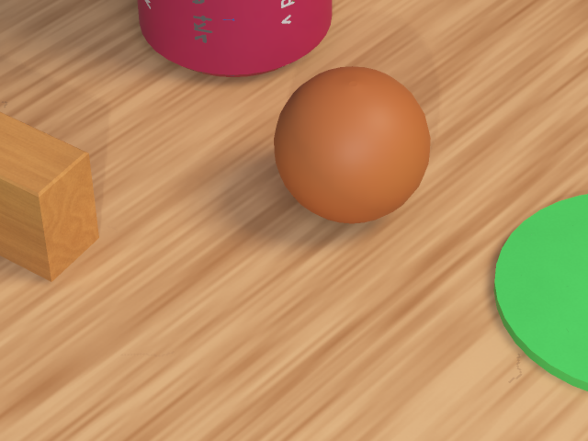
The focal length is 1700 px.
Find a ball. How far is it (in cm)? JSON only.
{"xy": [352, 144], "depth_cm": 56.4}
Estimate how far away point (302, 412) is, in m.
0.540
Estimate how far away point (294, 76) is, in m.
0.662
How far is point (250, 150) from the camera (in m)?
0.631
